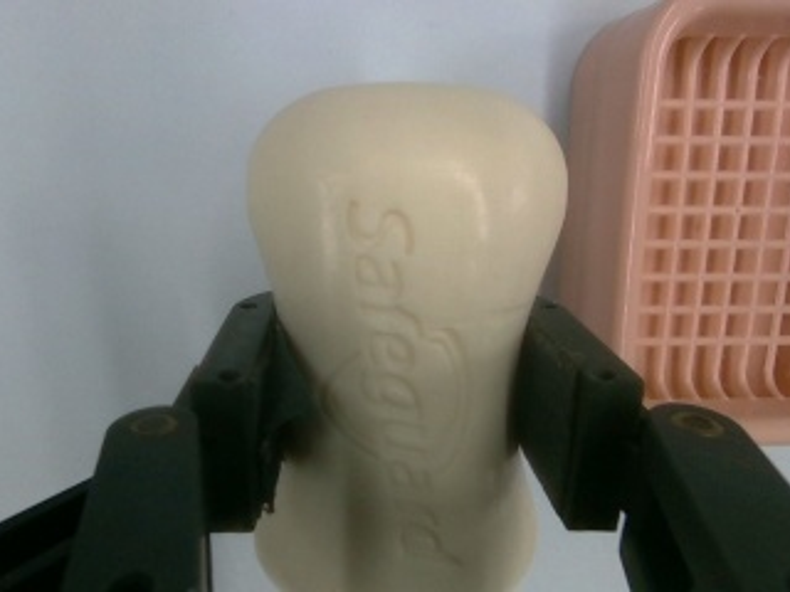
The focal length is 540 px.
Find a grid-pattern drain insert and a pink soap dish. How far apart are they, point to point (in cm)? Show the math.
Grid-pattern drain insert: pixel (759, 178), depth ~ 15.1 cm
Pink soap dish: pixel (714, 279), depth ~ 15.6 cm
Difference across the image ~ 3.0 cm
Depth difference = 15.6 - 15.1 = 0.5 cm
Straight-line distance = sqrt(difference across the image**2 + depth difference**2) = sqrt(3.0**2 + 0.5**2) = 3.0 cm
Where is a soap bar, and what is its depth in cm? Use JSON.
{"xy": [408, 178], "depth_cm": 7.2}
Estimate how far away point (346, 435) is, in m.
0.08
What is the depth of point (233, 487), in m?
0.07
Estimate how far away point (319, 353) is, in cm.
8.3
